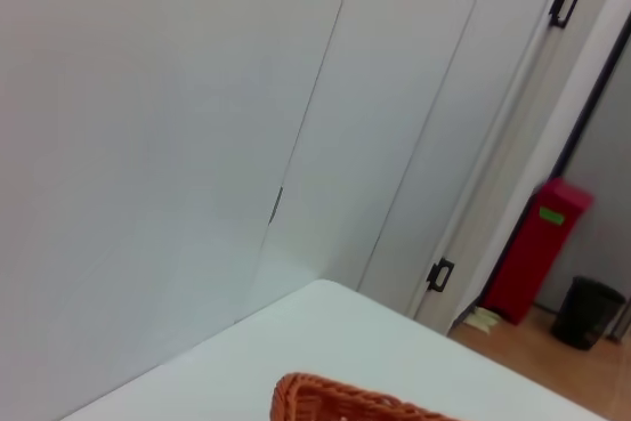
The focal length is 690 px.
The Euclidean distance from the red bin at pixel x=540, y=247 to the black bin at pixel x=589, y=310 measures 0.39m.
Along its longest axis, the black bin at pixel x=589, y=310 measures 0.33m.
